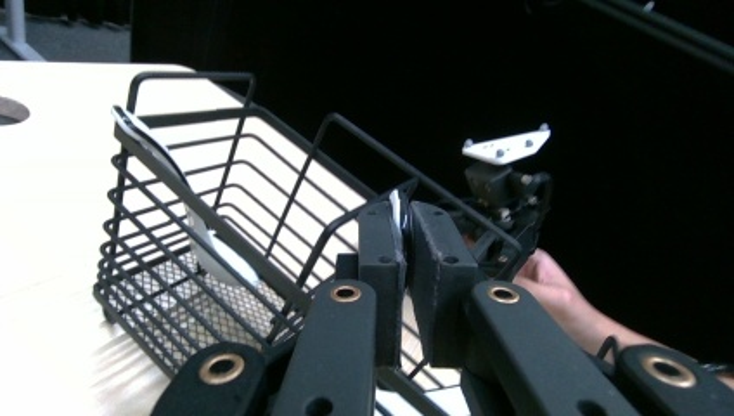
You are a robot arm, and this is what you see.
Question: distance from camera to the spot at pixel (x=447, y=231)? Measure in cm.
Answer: I'd estimate 9.2 cm.

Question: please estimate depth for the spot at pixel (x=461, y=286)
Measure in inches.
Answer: Close to 3.1 in.

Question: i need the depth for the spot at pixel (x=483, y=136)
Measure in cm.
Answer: Approximately 113.0 cm.

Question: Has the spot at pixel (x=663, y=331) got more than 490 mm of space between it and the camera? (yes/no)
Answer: Yes

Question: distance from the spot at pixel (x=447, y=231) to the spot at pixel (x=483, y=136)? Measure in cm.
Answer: They're about 111.2 cm apart.

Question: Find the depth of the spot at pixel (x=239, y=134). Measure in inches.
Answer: Close to 8.0 in.

